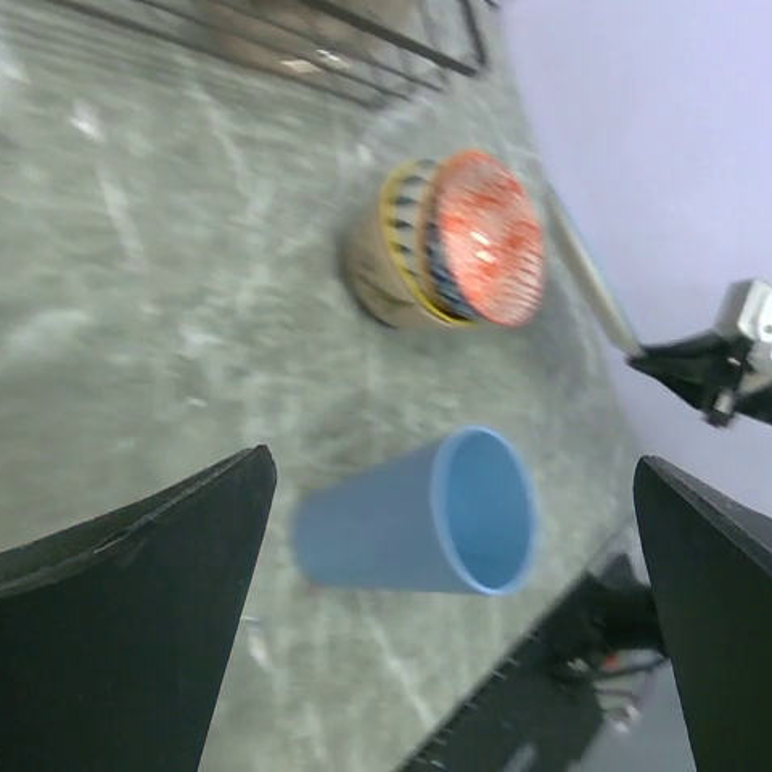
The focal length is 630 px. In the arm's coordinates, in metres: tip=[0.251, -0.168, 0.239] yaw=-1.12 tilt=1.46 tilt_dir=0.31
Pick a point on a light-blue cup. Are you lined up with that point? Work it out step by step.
Light-blue cup: pixel (439, 518)
Going straight down, the gripper lands at: (48, 581)
Offset right in the image ≈ 0.111 m
Offset up in the image ≈ 0.034 m
Image right, in the arm's axes = (cos(yaw), sin(yaw)) = (cos(-1.12), sin(-1.12)) = (0.436, -0.900)
Image up, in the arm's axes = (-sin(yaw), cos(yaw)) = (0.900, 0.436)
Move = offset right × image right + offset up × image up = 0.111 × (0.436, -0.900) + 0.034 × (0.900, 0.436) = (0.079, -0.085) m
Target = tip + move = (0.251, -0.168) + (0.079, -0.085) = (0.330, -0.253) m
Length of the move = √(0.079² + (-0.085)²) = 0.116 m
Lined up (within 0.02 m)? 0.116 ≥ 0.02, so no
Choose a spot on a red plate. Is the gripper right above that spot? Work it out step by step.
Red plate: pixel (489, 232)
Going straight down, the gripper lands at: (48, 581)
Offset right in the image ≈ 0.186 m
Offset up in the image ≈ 0.286 m
Image right, in the arm's axes = (cos(yaw), sin(yaw)) = (cos(-1.12), sin(-1.12)) = (0.436, -0.900)
Image up, in the arm's axes = (-sin(yaw), cos(yaw)) = (0.900, 0.436)
Move = offset right × image right + offset up × image up = 0.186 × (0.436, -0.900) + 0.286 × (0.900, 0.436) = (0.338, -0.043) m
Target = tip + move = (0.251, -0.168) + (0.338, -0.043) = (0.589, -0.211) m
Length of the move = √(0.338² + (-0.043)²) = 0.341 m
Lined up (within 0.02 m)? 0.341 ≥ 0.02, so no
